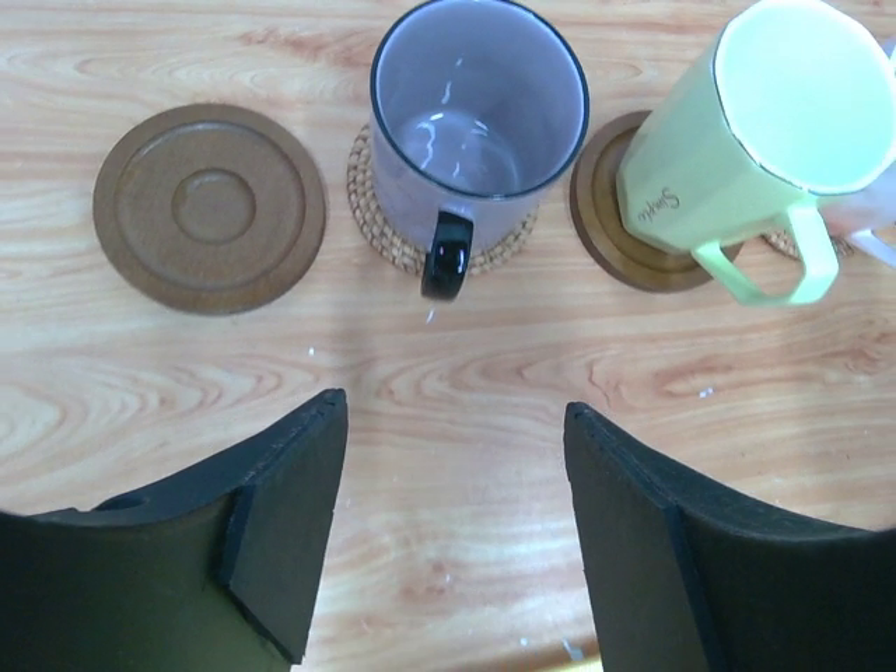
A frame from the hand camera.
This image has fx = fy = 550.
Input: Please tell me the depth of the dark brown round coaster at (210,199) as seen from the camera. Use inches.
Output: 11in.
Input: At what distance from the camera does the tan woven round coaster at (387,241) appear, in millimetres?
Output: 291mm.
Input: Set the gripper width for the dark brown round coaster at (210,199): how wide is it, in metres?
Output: 0.11m.
